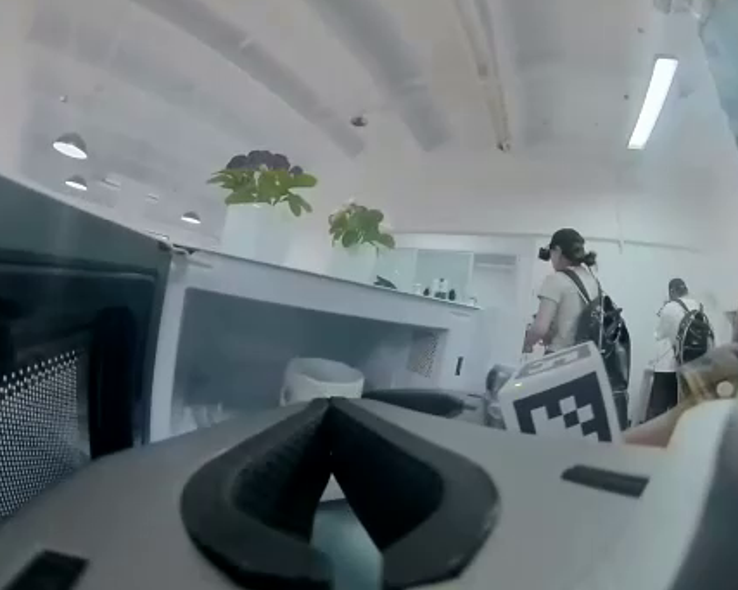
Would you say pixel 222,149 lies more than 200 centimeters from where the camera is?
yes
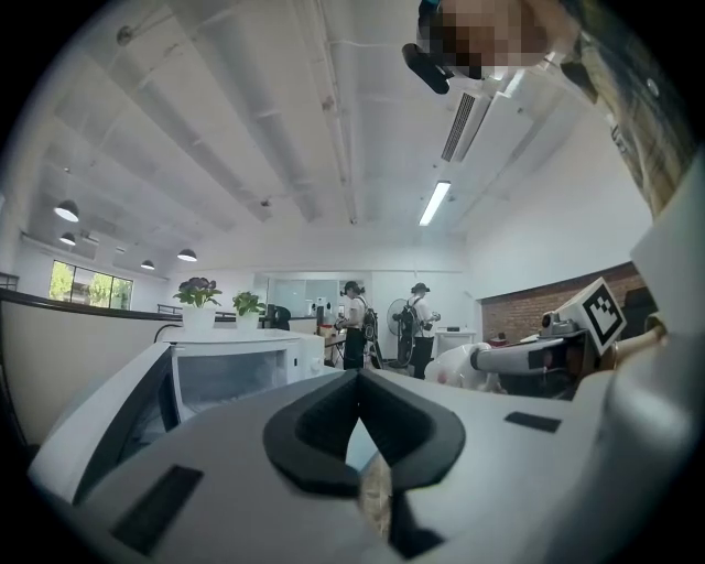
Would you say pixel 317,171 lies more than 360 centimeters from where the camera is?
no
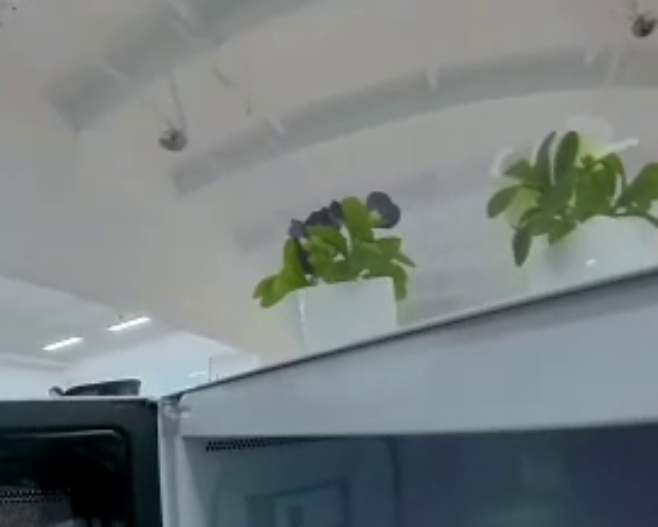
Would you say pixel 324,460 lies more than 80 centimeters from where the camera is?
no
